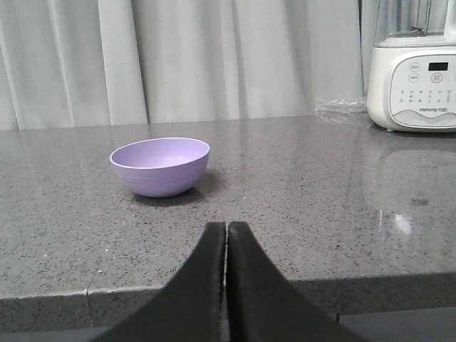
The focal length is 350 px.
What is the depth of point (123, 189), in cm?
50.9
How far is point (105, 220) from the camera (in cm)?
42.5
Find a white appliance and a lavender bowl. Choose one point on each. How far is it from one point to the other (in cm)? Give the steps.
White appliance: at (412, 82), depth ≈ 64.6 cm
Lavender bowl: at (159, 158), depth ≈ 53.7 cm
Offset in the image plane ≈ 45.9 cm
Depth offset = 64.6 − 53.7 = 10.9 cm
Distance = √(offset in the image plane² + depth offset²) = √(45.9² + 10.9²) = 47.2 cm
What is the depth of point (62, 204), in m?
0.474
